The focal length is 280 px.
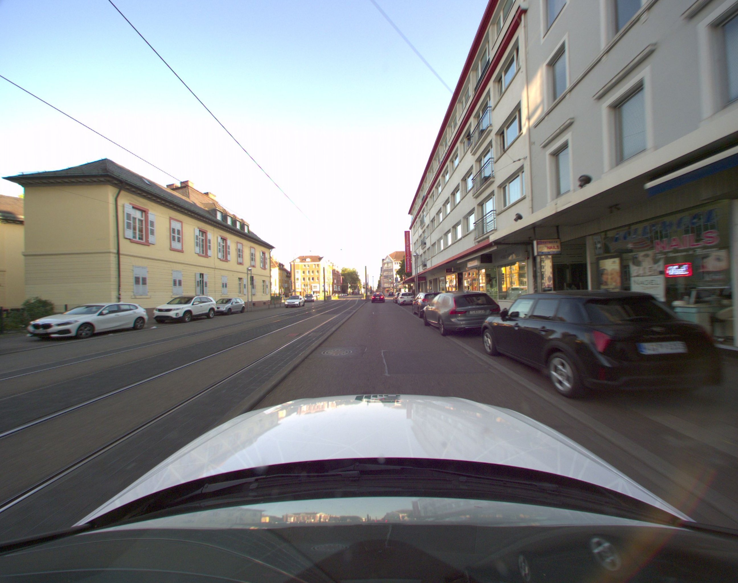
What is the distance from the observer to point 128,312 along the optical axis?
13919 millimetres

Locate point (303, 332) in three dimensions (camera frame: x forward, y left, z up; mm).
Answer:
(10395, 2666, -1596)

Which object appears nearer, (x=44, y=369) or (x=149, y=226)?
(x=44, y=369)

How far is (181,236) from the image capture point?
76.9 ft

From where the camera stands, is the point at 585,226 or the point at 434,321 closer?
the point at 585,226

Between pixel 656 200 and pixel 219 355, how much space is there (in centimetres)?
1098

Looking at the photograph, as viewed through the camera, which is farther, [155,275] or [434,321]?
[155,275]

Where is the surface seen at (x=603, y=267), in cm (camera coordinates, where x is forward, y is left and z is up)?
(801, -666, 63)

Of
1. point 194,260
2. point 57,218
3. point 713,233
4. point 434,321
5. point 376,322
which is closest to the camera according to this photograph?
point 713,233

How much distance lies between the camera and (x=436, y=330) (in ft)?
35.4

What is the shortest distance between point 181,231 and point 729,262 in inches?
1169

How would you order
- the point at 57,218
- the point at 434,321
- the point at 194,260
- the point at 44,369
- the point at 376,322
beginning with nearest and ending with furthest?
1. the point at 44,369
2. the point at 434,321
3. the point at 376,322
4. the point at 57,218
5. the point at 194,260

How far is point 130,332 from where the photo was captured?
13.6m

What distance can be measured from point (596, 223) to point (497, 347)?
545cm

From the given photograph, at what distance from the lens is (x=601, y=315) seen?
11.9ft

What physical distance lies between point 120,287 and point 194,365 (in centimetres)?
1713

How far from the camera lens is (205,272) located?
26.5m

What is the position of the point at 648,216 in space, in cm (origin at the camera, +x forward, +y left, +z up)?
(659, -655, 173)

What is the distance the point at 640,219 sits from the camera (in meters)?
6.81

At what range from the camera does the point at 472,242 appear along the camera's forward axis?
18866 millimetres

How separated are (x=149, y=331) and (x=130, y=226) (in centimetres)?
907

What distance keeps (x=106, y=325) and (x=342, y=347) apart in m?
12.4

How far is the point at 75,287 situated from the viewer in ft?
56.2
